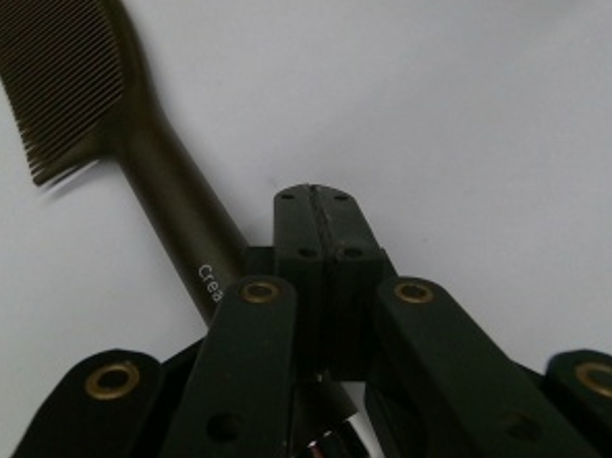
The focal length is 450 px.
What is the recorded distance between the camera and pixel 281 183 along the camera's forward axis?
0.13m

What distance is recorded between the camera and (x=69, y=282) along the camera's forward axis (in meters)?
0.13

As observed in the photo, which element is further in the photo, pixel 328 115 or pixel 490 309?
pixel 328 115

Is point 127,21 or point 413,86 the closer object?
point 413,86

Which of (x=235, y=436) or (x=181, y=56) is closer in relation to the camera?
(x=235, y=436)

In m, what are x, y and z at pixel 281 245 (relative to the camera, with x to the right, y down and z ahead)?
(-0.005, 0.003, 0.083)

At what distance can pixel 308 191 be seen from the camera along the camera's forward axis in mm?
111

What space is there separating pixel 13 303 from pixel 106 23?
0.315 ft

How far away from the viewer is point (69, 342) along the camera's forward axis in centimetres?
12.0

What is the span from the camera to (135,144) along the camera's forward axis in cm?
12.6

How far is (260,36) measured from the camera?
145 millimetres

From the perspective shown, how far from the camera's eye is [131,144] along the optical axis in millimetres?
127

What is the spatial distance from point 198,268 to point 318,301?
3.3cm

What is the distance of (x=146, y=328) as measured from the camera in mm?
119

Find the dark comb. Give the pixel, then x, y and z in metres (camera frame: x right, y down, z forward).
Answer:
(65,73), at (-0.082, -0.053, 0.147)

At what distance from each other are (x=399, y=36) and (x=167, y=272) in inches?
3.88

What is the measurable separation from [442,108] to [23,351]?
0.444 feet

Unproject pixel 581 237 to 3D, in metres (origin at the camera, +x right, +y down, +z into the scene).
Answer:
(0.067, 0.002, 0.113)
